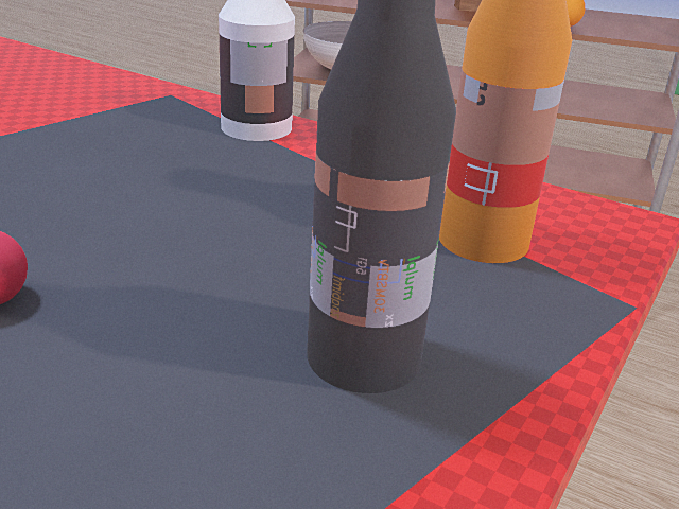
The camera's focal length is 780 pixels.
Query: Need depth of point (416, 262) from the camera. (in metres) Format: JSON
Result: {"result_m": 0.352}
Query: Tell me the distance between the camera and point (515, 210). (in metres) Format: JSON
Result: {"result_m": 0.483}
Query: Would you say point (554, 79) is behind point (370, 376), depth-wise, from the camera's view? Format: JSON
Result: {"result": true}
Query: camera to point (449, 122) distance pls
(in metres) Format: JSON
Result: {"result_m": 0.328}
Query: Tell me how far into the scene point (62, 100) sits, measured from the camera. (in metres) Format: JSON
Result: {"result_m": 0.714}
